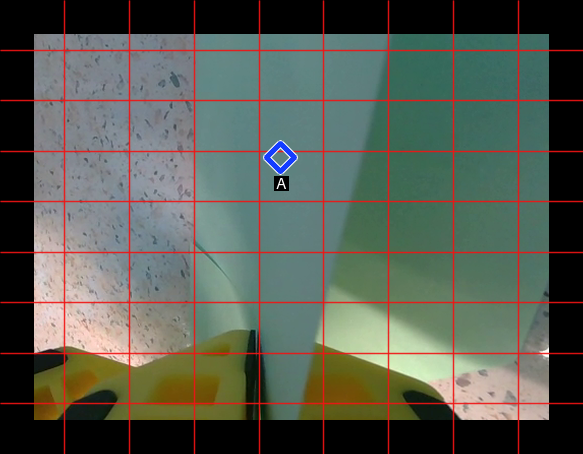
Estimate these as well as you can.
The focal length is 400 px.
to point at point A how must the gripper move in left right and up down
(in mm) right 6 mm / up 37 mm
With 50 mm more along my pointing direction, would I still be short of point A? no
